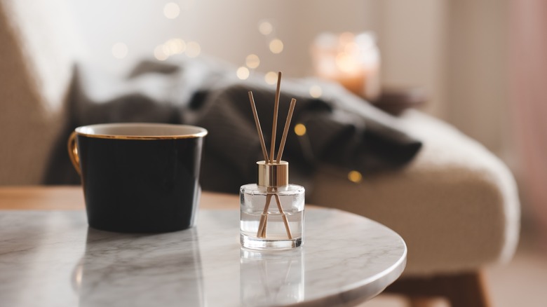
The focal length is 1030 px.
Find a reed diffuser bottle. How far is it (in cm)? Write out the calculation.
Position in the image: (272, 195)
Edge pixels: (271, 249), (279, 72)
Size in the image = √((279 - 271)² + (249 - 72)²) = 177 px
Real size ≈ 15.7 cm
Distance from the camera = focal length · real size / size in the image = 1030 · 15.7 / 177 = 91.4 cm
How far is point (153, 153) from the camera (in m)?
0.957
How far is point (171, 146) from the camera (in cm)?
96.1
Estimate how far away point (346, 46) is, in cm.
212.9
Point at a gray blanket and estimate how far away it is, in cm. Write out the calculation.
Position in the image: (235, 120)
Edge pixels: (69, 101), (420, 143)
Size in the image = √((420 - 69)² + (143 - 101)²) = 354 px
Real size ≈ 51.7 cm
Distance from the camera = focal length · real size / size in the image = 1030 · 51.7 / 354 = 150.4 cm
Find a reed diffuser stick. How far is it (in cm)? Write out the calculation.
Position in the image: (272, 158)
Edge pixels: (265, 237), (279, 71)
Size in the image = √((279 - 265)² + (237 - 71)²) = 167 px
Real size ≈ 14.7 cm
Distance from the camera = focal length · real size / size in the image = 1030 · 14.7 / 167 = 90.7 cm
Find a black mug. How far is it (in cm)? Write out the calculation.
Position in the image: (139, 174)
Edge pixels: (71, 159), (200, 188)
Size in the image = √((200 - 71)² + (188 - 159)²) = 132 px
Real size ≈ 12.3 cm
Distance from the camera = focal length · real size / size in the image = 1030 · 12.3 / 132 = 96.0 cm
